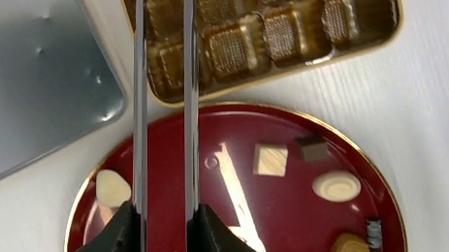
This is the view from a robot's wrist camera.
The left/right gap between the gripper fingers and the red plate @ (x=243, y=221) measures 2.6 inches right.
Seen from the wrist camera, the gold tin @ (x=290, y=24) is offset from the fingertips by 3.8 inches right.
The lateral correction needed for the chocolate @ (x=335, y=186) is to the right.
Measured along the approach axis, the fingertips are short of the red plate @ (x=243, y=221) by 4.0 inches.
